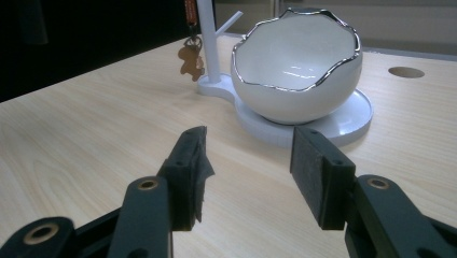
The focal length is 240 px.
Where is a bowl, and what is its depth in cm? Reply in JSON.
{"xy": [298, 54], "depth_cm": 28.9}
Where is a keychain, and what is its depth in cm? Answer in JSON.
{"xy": [192, 68], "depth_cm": 37.9}
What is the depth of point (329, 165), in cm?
7.2
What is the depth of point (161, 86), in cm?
40.8
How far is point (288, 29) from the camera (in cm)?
27.6
